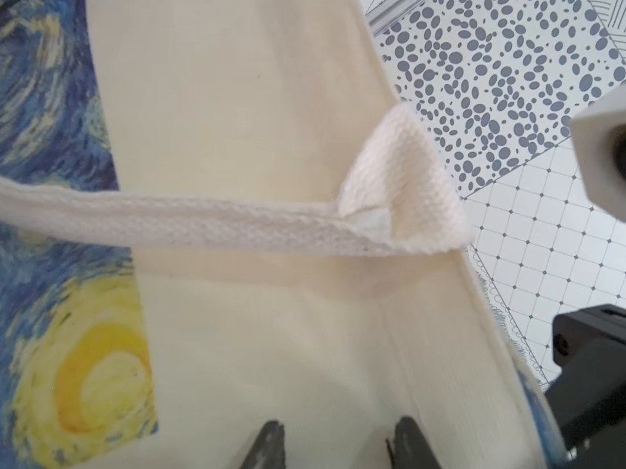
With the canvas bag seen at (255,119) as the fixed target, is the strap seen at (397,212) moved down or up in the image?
up
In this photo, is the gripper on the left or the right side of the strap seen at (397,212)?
left
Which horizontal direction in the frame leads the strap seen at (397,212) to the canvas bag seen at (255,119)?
left
